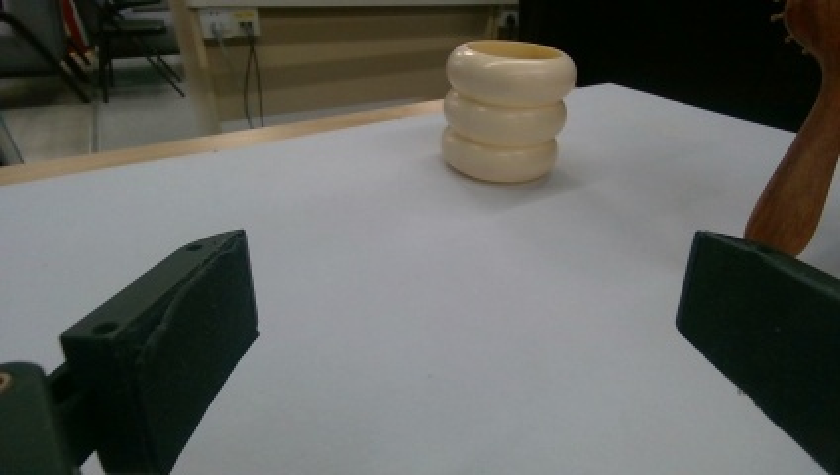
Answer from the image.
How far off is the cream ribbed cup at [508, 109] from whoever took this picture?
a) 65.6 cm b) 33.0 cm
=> b) 33.0 cm
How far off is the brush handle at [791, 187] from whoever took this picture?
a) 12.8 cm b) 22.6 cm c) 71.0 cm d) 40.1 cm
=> b) 22.6 cm
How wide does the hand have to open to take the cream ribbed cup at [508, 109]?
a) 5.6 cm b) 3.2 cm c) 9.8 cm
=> c) 9.8 cm
